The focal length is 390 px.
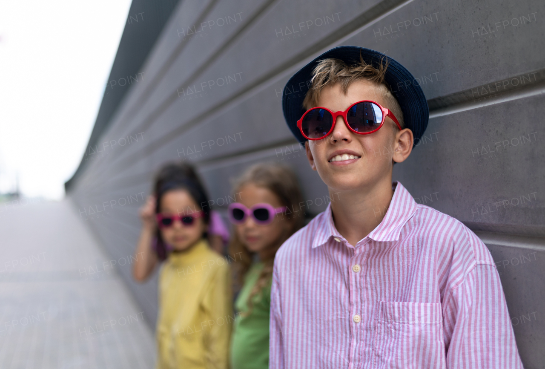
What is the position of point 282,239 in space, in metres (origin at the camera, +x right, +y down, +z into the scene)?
(0.06, 0.31, 2.26)

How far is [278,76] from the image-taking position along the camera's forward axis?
2.52 metres

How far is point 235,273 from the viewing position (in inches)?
107

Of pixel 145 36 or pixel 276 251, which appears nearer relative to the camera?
pixel 276 251

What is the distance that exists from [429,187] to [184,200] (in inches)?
74.7

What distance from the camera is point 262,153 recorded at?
2803 millimetres

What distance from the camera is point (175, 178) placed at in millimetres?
3199

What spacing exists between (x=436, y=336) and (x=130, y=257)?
6677 mm

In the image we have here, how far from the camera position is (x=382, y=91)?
4.26 feet

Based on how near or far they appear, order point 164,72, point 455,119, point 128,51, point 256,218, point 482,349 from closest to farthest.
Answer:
point 482,349, point 455,119, point 256,218, point 164,72, point 128,51

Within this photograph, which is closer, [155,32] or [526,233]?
[526,233]

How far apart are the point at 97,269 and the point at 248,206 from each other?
334 inches

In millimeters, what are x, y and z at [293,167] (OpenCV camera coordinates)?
(132, -108, 2467)

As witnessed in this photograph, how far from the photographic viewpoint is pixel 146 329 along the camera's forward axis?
5.62 m

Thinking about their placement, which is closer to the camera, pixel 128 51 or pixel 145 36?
pixel 145 36

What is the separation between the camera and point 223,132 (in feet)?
11.3

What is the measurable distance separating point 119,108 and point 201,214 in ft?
23.2

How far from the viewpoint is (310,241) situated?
1.50m

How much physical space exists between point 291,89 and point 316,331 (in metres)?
0.88

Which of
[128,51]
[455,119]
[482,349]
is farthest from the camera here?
[128,51]

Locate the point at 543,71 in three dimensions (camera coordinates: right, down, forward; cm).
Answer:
(77, -32, 113)

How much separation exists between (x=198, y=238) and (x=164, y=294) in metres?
0.51

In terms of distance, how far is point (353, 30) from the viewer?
73.8 inches
